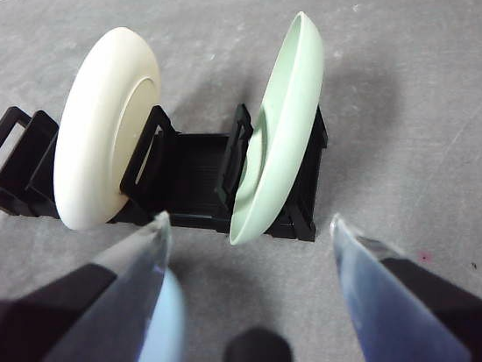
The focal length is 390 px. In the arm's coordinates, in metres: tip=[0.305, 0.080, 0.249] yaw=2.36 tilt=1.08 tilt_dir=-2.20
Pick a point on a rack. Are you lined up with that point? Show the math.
Rack: pixel (193, 169)
Spot straight below the gripper: below the image
Offset right in the image ≈ -0.130 m
Offset up in the image ≈ 0.208 m
Image right, in the arm's axes = (cos(yaw), sin(yaw)) = (cos(2.36), sin(2.36)) = (-0.710, 0.704)
Image up, in the arm's axes = (-sin(yaw), cos(yaw)) = (-0.704, -0.710)
Move = offset right * image right + offset up * image up = -0.130 * (-0.710, 0.704) + 0.208 * (-0.704, -0.710) = (-0.054, -0.239) m
New position = tip + move = (0.305, 0.080) + (-0.054, -0.239) = (0.251, -0.159) m
Length of the move = sqrt((-0.054)^2 + (-0.239)^2) = 0.245 m
Lined up (within 0.02 m)? 0.245 >= 0.02, so no
